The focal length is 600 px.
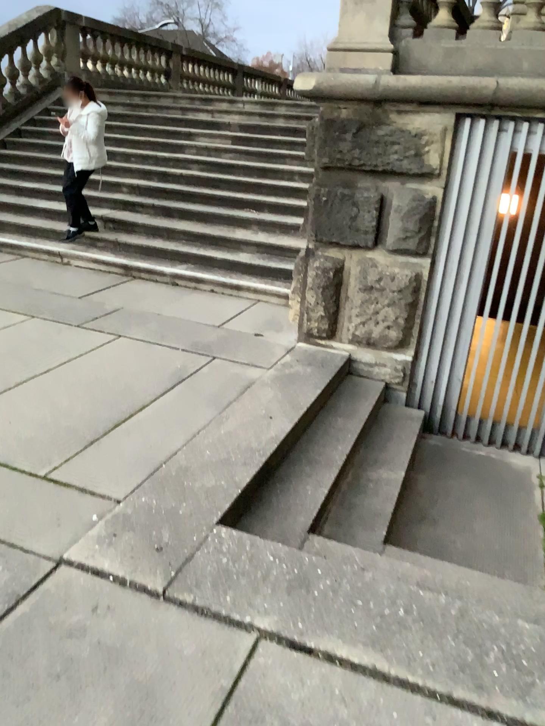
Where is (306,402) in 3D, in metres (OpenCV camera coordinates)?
(0.21, 0.28, 3.52)

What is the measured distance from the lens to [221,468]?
275cm

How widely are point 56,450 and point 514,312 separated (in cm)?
287

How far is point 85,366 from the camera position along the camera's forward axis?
3.71m

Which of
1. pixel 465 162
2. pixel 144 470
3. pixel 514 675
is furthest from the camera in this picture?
pixel 465 162

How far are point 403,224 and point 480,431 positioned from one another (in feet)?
5.10

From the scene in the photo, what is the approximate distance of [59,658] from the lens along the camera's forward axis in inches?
67.8

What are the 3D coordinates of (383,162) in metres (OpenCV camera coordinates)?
(0.71, -1.22, 3.80)

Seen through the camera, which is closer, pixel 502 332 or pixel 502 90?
pixel 502 90

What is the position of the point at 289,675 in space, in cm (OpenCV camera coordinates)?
(5, 92, 174)

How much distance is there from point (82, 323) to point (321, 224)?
1.87 metres

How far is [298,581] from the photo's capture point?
2086 mm

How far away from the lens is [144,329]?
4445 mm

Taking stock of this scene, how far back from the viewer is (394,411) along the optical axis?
4.16m

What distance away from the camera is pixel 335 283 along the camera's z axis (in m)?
4.16

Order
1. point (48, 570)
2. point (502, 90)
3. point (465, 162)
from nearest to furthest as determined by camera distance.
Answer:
1. point (48, 570)
2. point (502, 90)
3. point (465, 162)

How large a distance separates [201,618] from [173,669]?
206mm

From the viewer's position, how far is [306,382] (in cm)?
376

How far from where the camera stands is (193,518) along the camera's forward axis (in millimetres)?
2371

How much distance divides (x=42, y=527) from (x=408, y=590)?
53.4 inches

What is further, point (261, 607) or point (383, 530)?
point (383, 530)

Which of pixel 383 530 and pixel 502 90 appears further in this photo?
pixel 502 90

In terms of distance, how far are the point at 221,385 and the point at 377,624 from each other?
1.94 m
